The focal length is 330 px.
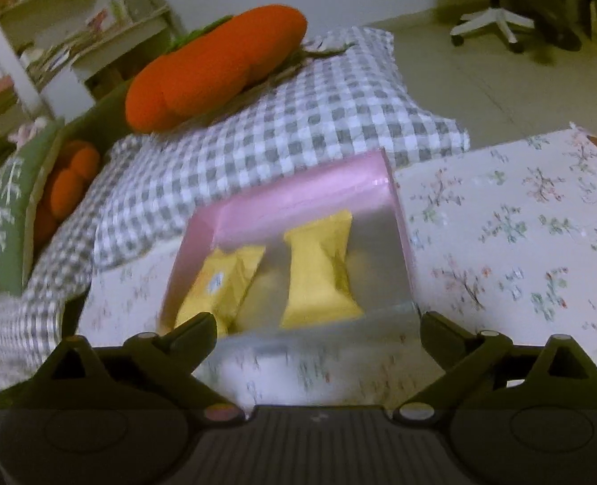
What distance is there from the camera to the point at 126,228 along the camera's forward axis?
47.4cm

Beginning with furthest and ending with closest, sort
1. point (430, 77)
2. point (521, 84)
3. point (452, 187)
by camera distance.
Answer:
point (430, 77) > point (521, 84) > point (452, 187)

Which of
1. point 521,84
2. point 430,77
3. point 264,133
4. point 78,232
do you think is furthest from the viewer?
point 430,77

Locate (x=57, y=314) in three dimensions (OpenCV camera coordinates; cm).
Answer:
(-36.8, 11.0, 40.0)

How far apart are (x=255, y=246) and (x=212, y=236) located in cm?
10.9

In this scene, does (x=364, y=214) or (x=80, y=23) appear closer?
(x=364, y=214)

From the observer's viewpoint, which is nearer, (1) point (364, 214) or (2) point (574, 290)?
(2) point (574, 290)

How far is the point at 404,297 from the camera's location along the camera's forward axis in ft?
0.87

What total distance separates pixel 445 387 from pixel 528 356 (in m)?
0.03

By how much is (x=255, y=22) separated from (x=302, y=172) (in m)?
0.29

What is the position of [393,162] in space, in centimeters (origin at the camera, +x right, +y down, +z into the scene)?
(11.2, -9.5, 37.2)

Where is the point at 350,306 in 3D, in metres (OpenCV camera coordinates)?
(0.040, 0.050, 0.251)

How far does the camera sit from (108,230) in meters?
0.48

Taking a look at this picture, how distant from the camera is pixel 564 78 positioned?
0.85 m

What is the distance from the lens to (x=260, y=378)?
0.28 metres

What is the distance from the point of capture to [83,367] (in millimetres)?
66

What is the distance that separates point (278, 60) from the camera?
0.48 m

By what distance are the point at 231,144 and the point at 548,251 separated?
15.67 inches

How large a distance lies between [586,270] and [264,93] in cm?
50.9

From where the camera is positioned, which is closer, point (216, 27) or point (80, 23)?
point (216, 27)

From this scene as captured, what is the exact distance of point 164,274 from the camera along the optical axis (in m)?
0.43

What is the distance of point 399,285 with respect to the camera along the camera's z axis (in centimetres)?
27.6

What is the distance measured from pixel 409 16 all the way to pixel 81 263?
2.12m
